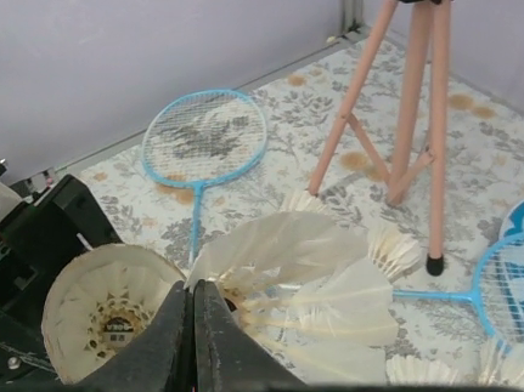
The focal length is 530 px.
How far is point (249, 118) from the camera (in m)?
0.845
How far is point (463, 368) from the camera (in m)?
0.522
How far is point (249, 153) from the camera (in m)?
0.792
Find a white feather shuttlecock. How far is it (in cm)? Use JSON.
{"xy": [108, 290], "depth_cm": 22.5}
